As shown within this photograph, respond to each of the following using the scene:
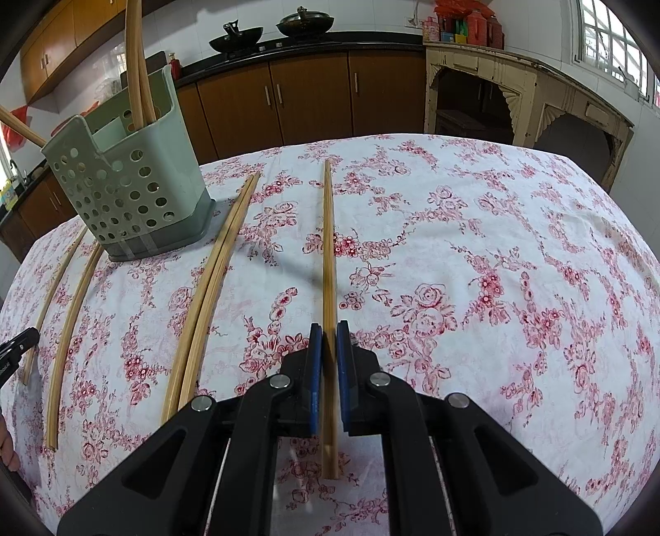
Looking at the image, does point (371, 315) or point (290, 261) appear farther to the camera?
point (290, 261)

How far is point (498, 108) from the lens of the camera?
96.7 cm

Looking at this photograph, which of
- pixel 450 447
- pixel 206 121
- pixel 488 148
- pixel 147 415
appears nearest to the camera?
pixel 450 447

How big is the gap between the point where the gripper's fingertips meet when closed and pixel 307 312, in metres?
0.022

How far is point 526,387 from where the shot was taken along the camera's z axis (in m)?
0.096

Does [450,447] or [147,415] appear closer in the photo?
[450,447]

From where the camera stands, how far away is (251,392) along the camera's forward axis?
0.235 feet

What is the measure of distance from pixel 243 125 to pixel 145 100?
125.3cm

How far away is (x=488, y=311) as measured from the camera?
12.9cm

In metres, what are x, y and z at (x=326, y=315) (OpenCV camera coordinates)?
(-0.002, 0.026, 0.136)

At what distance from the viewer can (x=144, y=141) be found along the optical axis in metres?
0.119

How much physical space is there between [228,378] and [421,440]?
0.102 meters

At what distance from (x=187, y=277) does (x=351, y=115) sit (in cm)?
129.4

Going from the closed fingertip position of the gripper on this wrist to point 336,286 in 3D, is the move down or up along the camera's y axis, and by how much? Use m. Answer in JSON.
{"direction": "up", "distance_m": 0.026}

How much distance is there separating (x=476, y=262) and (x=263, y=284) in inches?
5.63

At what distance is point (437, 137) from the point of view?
11.50 inches

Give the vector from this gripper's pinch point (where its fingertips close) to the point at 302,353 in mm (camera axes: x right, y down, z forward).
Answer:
(-12, -2, -31)

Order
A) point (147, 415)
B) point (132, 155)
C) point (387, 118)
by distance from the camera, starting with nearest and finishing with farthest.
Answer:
1. point (147, 415)
2. point (132, 155)
3. point (387, 118)

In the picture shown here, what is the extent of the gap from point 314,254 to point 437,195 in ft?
0.412

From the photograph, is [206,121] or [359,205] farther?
[206,121]

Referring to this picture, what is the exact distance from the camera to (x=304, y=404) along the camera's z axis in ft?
0.235

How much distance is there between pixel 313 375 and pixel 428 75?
1.400 m

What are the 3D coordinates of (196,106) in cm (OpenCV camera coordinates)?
(-68.3, -82.6, 97.5)

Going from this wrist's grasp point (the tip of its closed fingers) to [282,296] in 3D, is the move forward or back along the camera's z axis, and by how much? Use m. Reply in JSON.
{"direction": "forward", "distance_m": 0.021}

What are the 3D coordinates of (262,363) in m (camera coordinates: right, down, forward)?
(-0.035, 0.049, 0.123)

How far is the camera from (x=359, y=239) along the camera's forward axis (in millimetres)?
177

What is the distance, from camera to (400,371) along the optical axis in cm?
11.4
